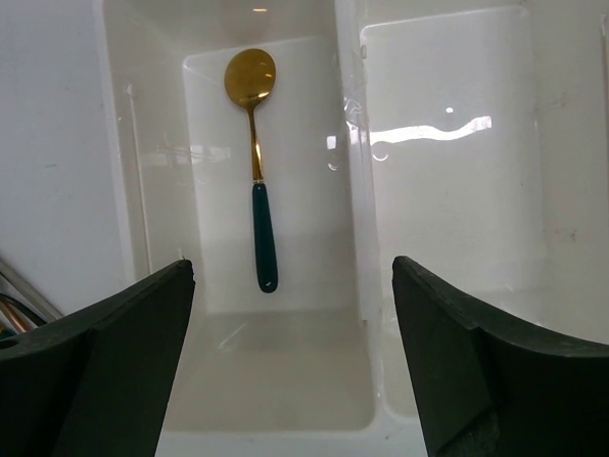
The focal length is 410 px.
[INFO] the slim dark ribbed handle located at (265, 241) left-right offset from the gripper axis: 2.6cm to the left
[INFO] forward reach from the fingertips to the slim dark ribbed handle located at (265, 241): 10.1cm
